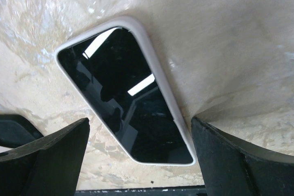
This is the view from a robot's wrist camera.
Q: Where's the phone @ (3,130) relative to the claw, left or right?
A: left
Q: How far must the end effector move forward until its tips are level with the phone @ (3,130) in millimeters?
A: 88
